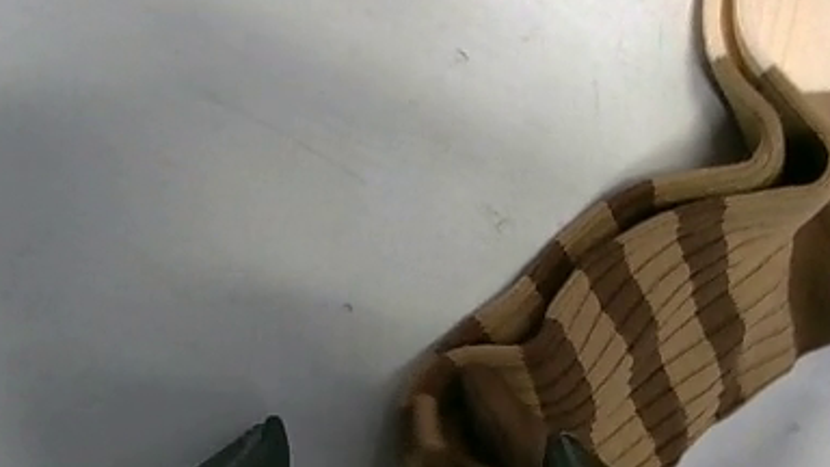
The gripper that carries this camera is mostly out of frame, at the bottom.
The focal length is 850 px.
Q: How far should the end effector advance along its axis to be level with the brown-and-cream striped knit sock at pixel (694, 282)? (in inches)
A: 2.2 in
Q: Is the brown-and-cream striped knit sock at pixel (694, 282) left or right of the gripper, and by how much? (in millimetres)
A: right by 62 mm
